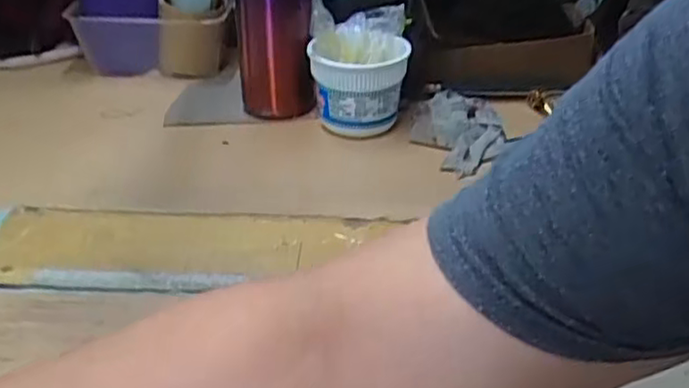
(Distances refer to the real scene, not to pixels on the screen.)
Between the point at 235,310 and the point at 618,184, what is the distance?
149mm

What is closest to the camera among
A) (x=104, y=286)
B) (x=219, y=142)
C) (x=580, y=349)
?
(x=580, y=349)

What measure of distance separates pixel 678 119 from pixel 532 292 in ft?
0.221

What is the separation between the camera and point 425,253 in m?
0.244

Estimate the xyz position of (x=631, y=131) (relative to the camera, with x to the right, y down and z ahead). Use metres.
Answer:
(0.083, -0.018, 0.199)

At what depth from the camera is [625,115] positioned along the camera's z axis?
20.2cm

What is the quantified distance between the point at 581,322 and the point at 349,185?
370 millimetres

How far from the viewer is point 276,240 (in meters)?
0.495

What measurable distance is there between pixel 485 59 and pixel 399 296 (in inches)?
19.08

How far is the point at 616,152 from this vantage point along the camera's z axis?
0.664 ft

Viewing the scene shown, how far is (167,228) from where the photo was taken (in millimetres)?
512

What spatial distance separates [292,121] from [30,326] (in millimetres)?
321

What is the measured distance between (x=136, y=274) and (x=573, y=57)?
1.643 ft

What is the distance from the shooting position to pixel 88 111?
66.1 centimetres

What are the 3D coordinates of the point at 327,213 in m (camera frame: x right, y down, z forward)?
(-0.013, 0.015, 0.533)

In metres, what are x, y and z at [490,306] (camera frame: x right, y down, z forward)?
(0.047, 0.037, 0.224)

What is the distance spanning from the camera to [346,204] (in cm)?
55.2

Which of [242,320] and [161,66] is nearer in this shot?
[242,320]

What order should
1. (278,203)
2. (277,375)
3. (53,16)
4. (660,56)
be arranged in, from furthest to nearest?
(53,16) > (278,203) > (277,375) > (660,56)

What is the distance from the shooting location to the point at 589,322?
0.702 ft

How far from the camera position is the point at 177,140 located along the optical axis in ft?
2.095

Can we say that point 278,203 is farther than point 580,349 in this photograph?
Yes

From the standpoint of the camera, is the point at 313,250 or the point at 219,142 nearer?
the point at 313,250
